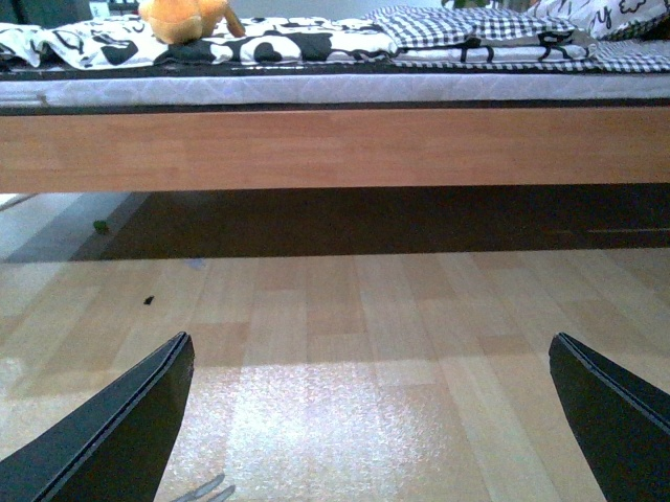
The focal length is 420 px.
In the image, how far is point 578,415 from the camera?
9.0cm

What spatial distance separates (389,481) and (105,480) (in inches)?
25.57

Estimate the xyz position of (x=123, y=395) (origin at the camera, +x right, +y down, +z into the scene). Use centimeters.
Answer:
(-3.9, 2.6, 7.6)

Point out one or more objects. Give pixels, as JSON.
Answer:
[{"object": "toy", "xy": [186, 17]}]

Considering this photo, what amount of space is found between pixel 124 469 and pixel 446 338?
89.7 cm

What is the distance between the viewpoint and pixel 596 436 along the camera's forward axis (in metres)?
0.086

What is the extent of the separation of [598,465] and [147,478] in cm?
9.2

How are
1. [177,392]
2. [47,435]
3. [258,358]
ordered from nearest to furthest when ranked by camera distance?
[47,435], [177,392], [258,358]

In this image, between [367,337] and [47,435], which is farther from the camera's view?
[367,337]

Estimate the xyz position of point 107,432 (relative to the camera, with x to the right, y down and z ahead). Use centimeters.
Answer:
(-3.8, 3.0, 6.9)

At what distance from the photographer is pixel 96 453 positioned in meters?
0.066

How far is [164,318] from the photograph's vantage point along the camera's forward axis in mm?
967

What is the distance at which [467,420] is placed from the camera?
72.2 cm

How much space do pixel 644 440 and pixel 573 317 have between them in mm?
1019

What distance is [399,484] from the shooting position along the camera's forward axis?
2.048 feet

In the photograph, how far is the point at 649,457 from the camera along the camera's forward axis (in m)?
0.073

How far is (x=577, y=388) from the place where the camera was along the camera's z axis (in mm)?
90
